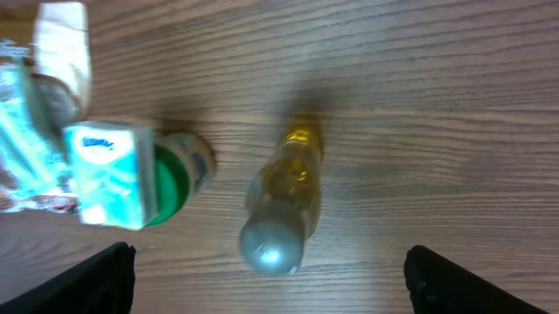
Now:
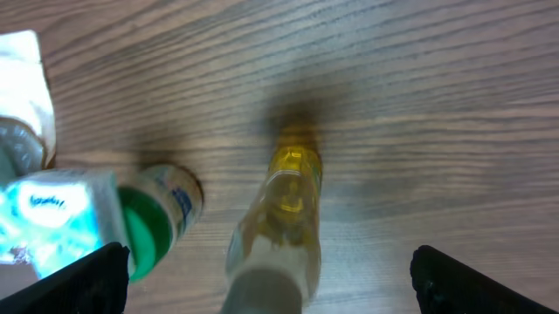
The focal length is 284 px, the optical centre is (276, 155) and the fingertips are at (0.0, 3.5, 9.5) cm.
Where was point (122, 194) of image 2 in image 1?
[156, 148]
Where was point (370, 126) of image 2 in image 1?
[369, 117]
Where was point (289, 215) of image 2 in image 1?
[295, 182]
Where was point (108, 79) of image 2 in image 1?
[144, 52]
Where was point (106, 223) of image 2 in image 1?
[142, 168]
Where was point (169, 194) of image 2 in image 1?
[190, 156]
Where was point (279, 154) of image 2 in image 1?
[288, 132]
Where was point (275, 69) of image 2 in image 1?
[293, 58]
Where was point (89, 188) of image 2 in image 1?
[133, 136]
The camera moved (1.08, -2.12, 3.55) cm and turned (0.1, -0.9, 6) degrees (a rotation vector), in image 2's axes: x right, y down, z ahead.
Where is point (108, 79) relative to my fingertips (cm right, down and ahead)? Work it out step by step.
In image 1: (144, 52)
Lens distortion: small
Without the rotation = (144, 52) rotated by (-0.1, 0.9, -6) degrees = (140, 67)
Parallax in x = 140 − 108 = 32 px
Pixels from centre = 140 − 276 = -136 px
Depth = (focal length × move right − pixels from centre × move ahead) ÷ parallax = (284 × 1.08 − (-136) × 3.55) ÷ 32 = (306.72 − (-482.8)) ÷ 32 = 789.52 ÷ 32 = 24.7 cm
Right of the camera ≈ -14.8 cm
Down from the camera ≈ -6.7 cm
From the fingertips = (right, down, depth) − fingertips = (-14.8, -6.7, 24.7) − (0.0, 3.5, 9.5) = (-14.8, -10.2, 15.2) cm
Would the fingertips close on that exact spot? no
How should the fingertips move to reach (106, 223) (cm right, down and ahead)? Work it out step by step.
In image 1: (142, 168)
Lens distortion: small
Without the rotation = (142, 168) rotated by (-0.1, 0.9, -6) degrees = (149, 182)
Parallax in x = 149 − 106 = 43 px
Pixels from centre = 149 − 276 = -127 px
Depth = (focal length × move right − pixels from centre × move ahead) ÷ parallax = (284 × 1.08 − (-127) × 3.55) ÷ 43 = (306.72 − (-450.85)) ÷ 43 = 757.57 ÷ 43 = 17.6 cm
Right of the camera ≈ -10.7 cm
Down from the camera ≈ 4.3 cm
From the fingertips = (right, down, depth) − fingertips = (-10.7, 4.3, 17.6) − (0.0, 3.5, 9.5) = (-10.7, 0.8, 8.1) cm
Would the fingertips close on that exact spot? no
